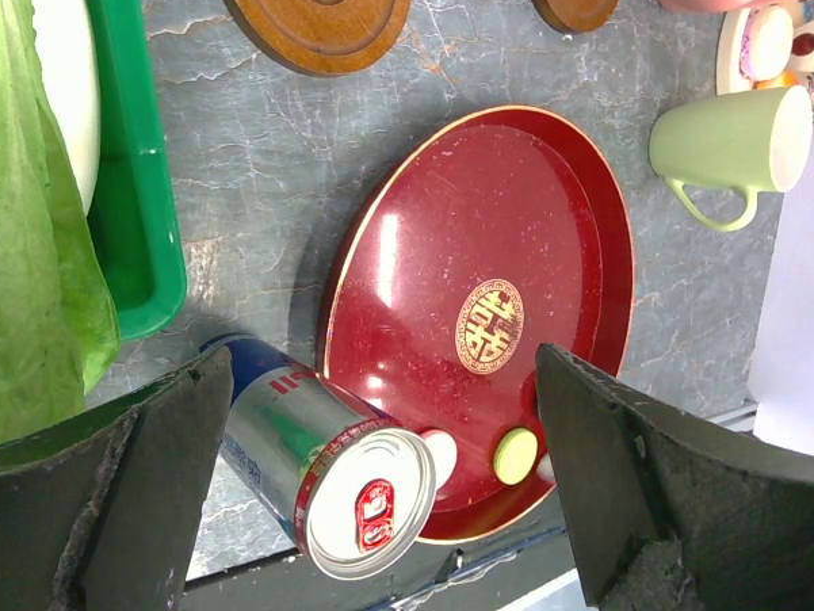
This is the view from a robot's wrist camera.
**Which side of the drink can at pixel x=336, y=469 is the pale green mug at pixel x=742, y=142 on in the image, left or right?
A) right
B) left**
A)

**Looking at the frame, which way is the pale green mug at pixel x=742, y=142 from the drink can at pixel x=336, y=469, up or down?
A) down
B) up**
B)

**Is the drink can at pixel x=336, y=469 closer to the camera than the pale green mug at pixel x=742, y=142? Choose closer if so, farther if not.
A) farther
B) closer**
B)

